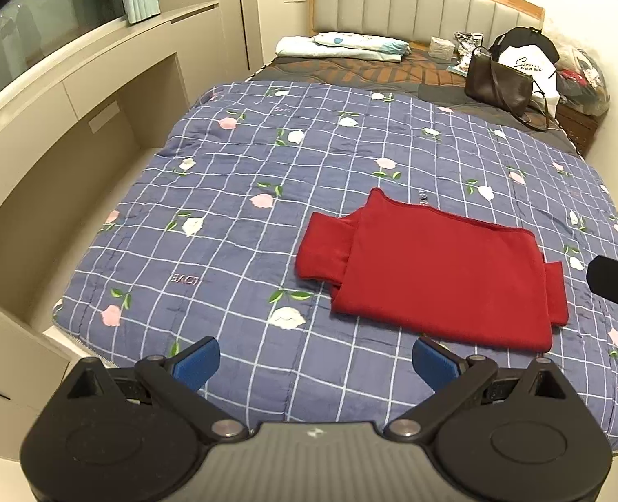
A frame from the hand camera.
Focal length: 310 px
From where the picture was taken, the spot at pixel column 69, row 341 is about 456 mm away.
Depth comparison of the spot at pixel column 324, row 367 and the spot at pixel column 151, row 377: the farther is the spot at pixel column 324, row 367.
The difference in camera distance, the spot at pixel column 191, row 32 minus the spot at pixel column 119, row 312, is 741 mm.
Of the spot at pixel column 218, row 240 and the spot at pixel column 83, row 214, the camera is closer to the spot at pixel column 218, row 240.
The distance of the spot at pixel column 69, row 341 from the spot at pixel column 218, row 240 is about 393 mm.
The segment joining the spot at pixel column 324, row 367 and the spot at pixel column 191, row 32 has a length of 1693 mm.
